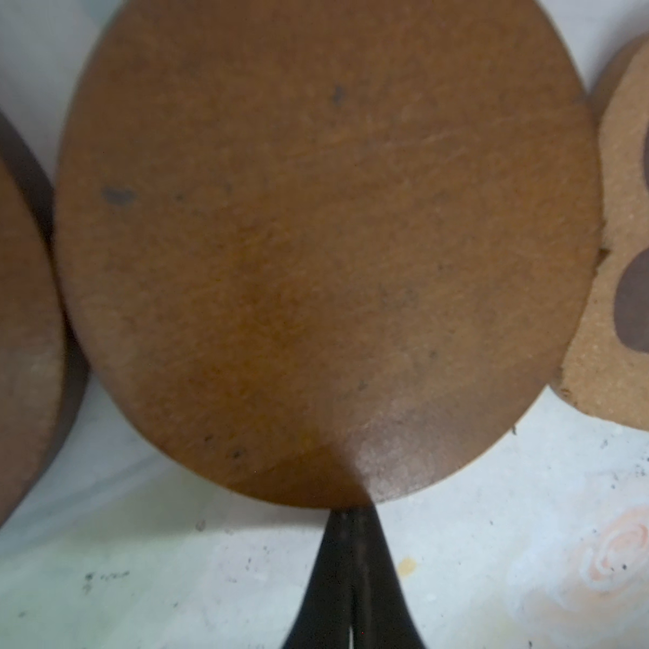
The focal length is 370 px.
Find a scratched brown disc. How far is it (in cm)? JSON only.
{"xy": [329, 192], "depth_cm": 6.6}
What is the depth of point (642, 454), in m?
0.123
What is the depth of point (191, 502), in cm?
8.7
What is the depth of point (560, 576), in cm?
12.7
